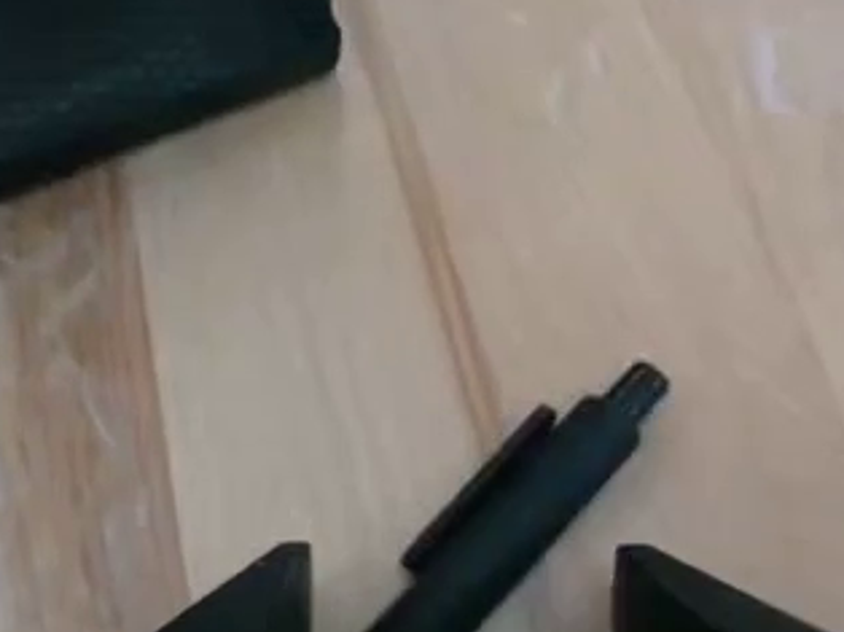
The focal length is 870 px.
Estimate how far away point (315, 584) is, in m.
0.12
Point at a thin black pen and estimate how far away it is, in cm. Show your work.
Pixel: (549, 466)
Edge pixels: (404, 555), (480, 623)
Apparent span = √((480 − 404)² + (623 − 555)²) = 102 px
Real span ≈ 1.3 cm
Depth = focal length × real span / apparent span = 870 × 1.3 / 102 = 11.1 cm
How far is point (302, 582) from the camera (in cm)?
10.0
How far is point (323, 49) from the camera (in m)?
0.14
